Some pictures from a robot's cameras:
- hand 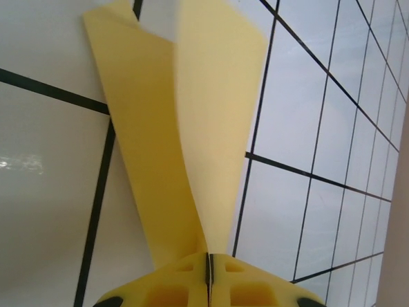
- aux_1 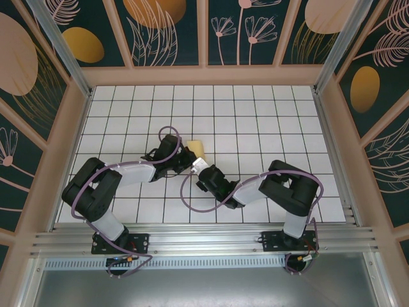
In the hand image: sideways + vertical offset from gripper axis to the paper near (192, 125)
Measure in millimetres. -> The offset is 9 mm left and 29 mm up.
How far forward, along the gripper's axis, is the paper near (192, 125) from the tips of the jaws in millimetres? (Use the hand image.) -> Something like 69 mm.
